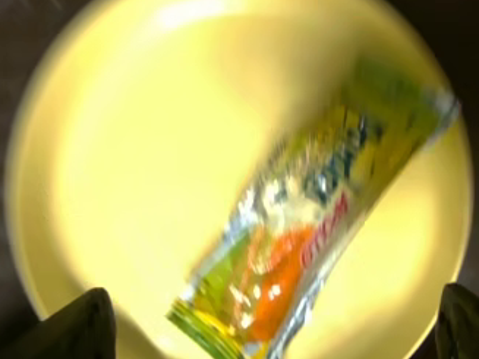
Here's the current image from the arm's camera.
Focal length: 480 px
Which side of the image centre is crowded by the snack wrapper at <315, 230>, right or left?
right
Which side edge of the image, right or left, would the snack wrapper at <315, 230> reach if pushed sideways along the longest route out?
left
